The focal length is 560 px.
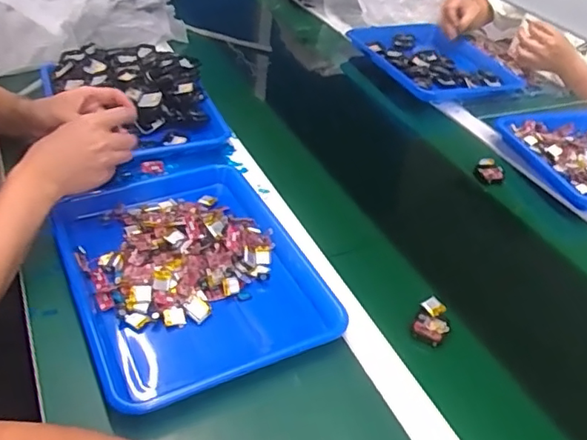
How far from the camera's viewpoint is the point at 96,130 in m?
0.64

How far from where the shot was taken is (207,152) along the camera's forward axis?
2.726 ft

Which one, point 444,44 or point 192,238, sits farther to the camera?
point 444,44

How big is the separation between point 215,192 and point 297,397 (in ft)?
1.07

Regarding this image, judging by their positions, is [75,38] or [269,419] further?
[75,38]

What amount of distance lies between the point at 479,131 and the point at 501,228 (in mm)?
527

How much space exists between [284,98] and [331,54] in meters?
0.26

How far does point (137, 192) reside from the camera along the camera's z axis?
0.73 m

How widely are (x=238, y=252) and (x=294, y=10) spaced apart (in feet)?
3.20

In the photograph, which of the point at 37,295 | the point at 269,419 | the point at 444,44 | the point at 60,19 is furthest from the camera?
the point at 444,44

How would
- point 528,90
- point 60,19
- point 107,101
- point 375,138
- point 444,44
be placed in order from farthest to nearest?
point 375,138 > point 444,44 > point 528,90 > point 60,19 > point 107,101

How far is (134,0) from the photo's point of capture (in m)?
1.07

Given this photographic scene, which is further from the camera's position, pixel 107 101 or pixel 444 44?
pixel 444 44

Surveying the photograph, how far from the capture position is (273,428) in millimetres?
530

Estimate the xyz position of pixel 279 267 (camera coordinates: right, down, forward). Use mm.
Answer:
(-16, 55, 659)

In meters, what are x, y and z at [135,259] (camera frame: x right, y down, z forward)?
(-0.175, 0.044, 0.620)

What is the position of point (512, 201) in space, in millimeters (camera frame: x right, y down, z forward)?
(333, -28, 852)

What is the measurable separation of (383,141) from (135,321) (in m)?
1.23

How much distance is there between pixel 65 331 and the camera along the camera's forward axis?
592 mm

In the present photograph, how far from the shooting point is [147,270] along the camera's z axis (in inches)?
24.03

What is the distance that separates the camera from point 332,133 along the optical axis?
1687mm

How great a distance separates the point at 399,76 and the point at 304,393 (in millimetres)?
682

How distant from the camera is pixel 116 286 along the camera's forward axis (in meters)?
0.60
